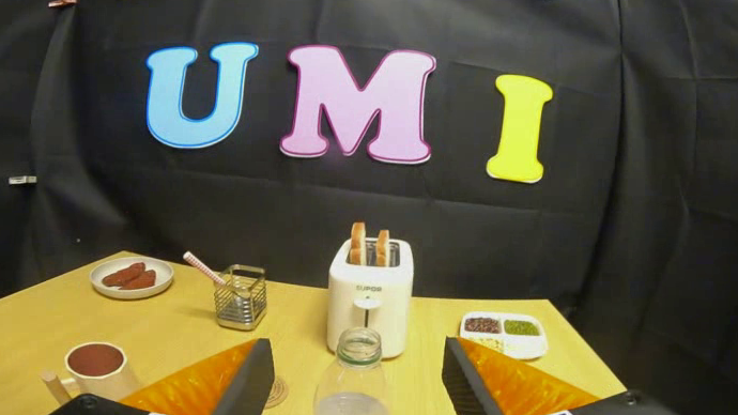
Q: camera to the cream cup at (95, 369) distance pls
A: 26.1 centimeters
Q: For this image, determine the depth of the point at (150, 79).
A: 75.6 centimeters
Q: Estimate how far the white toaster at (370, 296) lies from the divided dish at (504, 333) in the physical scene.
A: 27.1 centimeters
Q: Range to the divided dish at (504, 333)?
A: 54.2 centimeters
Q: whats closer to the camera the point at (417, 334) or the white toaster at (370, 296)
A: the white toaster at (370, 296)
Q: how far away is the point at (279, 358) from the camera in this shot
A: 44.8 centimeters
